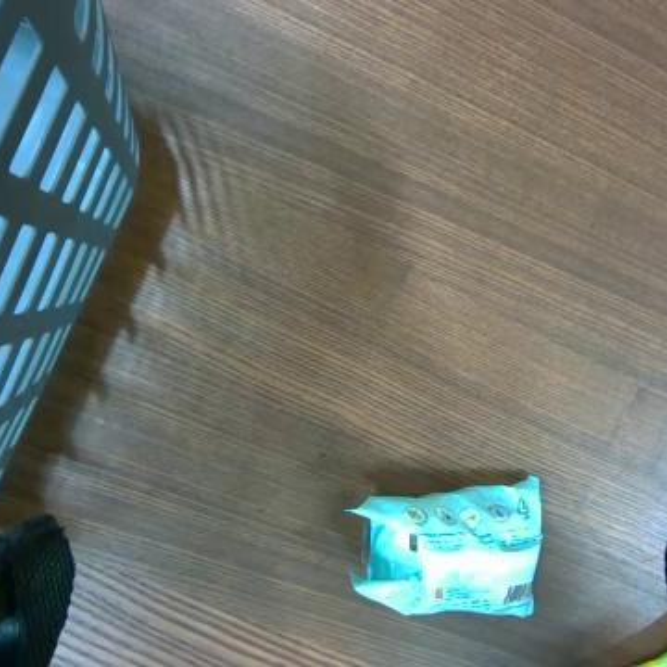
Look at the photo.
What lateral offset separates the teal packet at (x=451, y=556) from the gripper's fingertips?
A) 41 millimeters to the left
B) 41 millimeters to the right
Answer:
B
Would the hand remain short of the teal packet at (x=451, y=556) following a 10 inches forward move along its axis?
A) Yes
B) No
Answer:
B
